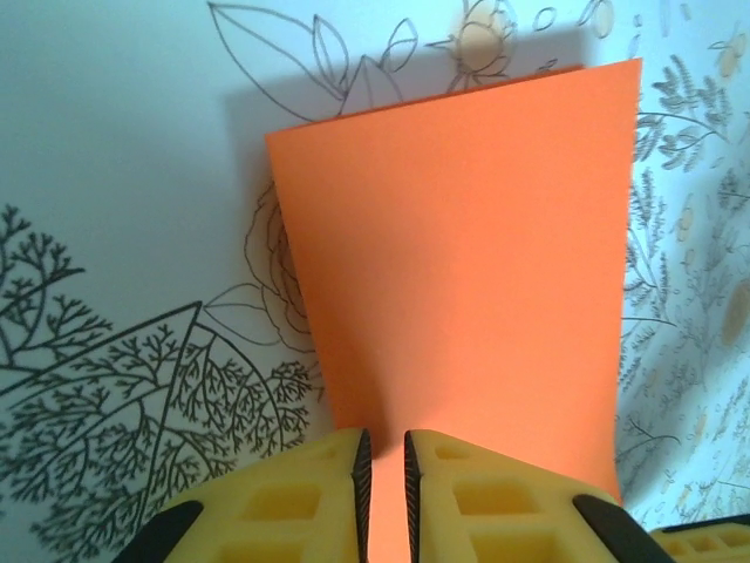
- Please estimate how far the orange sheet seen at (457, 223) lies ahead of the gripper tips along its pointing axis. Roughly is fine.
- Ignoring sideways offset, the orange sheet seen at (457, 223) is ahead of the fingertips along the tool axis by 1in.
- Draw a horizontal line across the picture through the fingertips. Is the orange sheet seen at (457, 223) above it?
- Yes.
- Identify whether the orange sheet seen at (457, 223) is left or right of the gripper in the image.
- The orange sheet seen at (457, 223) is positioned to the gripper's right.
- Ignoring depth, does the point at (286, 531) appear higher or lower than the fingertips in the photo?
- In the photo, the point at (286, 531) appears lower than the fingertips.
